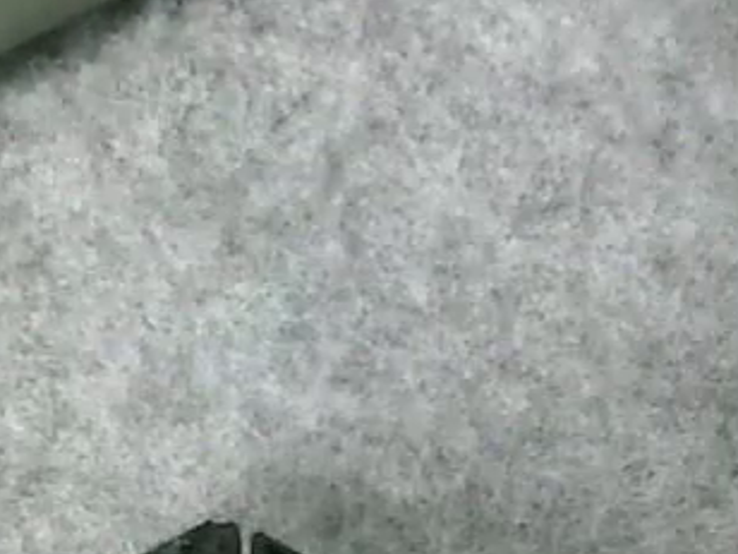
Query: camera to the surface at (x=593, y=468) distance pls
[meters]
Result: 0.138 meters.
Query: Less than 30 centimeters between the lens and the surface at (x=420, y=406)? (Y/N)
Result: Y.
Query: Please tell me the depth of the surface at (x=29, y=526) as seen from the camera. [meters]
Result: 0.132 meters.
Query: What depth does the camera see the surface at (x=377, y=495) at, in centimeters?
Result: 13.6 centimeters.
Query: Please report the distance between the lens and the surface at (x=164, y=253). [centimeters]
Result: 13.9 centimeters.
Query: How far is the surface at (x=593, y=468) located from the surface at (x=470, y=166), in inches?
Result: 1.7 inches.
